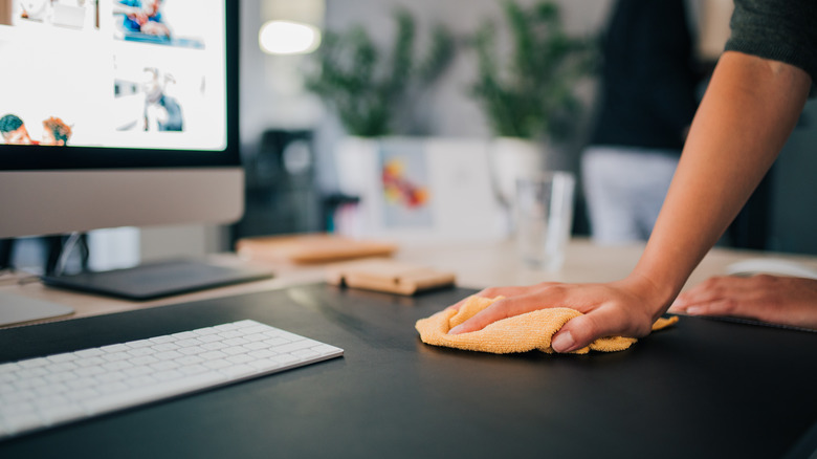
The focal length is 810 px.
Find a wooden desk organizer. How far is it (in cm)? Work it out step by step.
Position in the image: (389, 276)
Edges: (328, 272), (454, 280)
Size in the image = √((454 - 328)² + (280 - 272)²) = 126 px
Physical size ≈ 13.8 cm
Distance = focal length · physical size / size in the image = 810 · 13.8 / 126 = 88.7 cm
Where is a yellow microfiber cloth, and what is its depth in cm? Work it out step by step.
Position in the image: (513, 329)
Edges: (415, 327), (677, 321)
Size in the image = √((677 - 415)² + (327 - 321)²) = 262 px
Physical size ≈ 20.8 cm
Distance = focal length · physical size / size in the image = 810 · 20.8 / 262 = 64.3 cm
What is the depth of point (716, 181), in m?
0.73
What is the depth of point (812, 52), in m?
0.77
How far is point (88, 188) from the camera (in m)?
0.79
